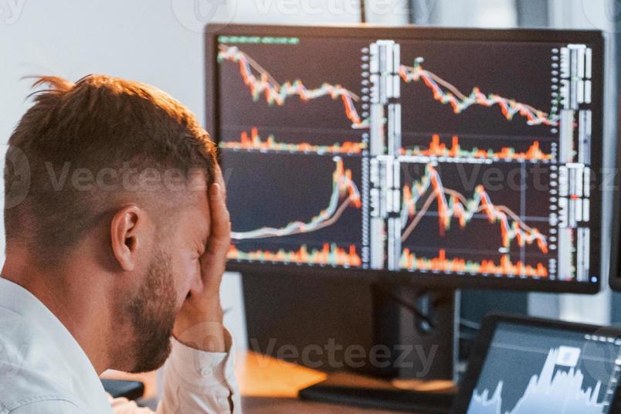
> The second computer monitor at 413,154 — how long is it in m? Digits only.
0.50
